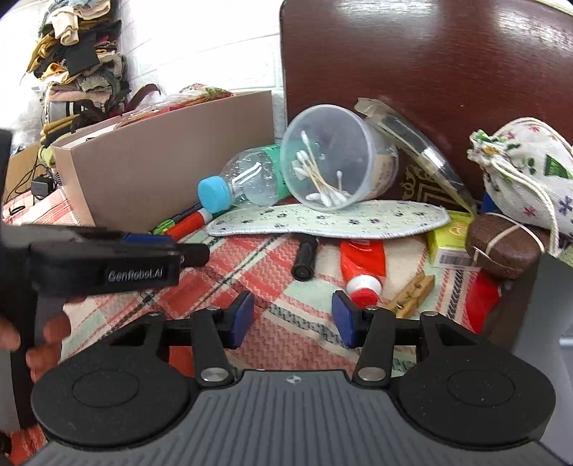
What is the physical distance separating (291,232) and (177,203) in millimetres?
128

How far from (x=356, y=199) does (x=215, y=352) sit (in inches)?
7.23

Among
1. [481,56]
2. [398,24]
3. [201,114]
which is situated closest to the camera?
[481,56]

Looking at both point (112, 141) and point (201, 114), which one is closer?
point (112, 141)

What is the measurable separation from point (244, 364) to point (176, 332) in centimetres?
7.1

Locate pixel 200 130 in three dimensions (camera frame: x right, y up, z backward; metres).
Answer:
(-0.100, 0.108, -0.259)

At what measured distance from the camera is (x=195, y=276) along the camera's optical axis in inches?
7.92

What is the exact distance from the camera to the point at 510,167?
114mm

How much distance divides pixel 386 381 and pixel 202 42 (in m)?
0.489

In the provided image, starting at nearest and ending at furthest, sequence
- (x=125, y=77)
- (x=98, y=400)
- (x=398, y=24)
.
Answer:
1. (x=98, y=400)
2. (x=398, y=24)
3. (x=125, y=77)

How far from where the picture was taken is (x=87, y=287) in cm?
8.8

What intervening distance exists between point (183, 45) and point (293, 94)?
0.269 meters

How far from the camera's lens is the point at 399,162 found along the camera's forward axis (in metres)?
0.258

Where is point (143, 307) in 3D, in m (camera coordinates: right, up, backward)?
(-0.117, -0.058, -0.178)

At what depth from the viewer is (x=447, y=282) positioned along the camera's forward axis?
17.4 cm

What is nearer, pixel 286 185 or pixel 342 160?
pixel 342 160

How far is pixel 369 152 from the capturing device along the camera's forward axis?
0.198 m

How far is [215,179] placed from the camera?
0.223 metres

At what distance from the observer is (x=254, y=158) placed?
24.3 centimetres

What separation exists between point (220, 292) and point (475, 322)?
0.584 feet

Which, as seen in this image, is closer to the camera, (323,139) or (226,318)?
(226,318)

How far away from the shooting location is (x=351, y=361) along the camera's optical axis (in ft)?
0.441

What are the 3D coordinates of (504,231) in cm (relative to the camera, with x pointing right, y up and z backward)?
(13.0, 0.1, -12.8)
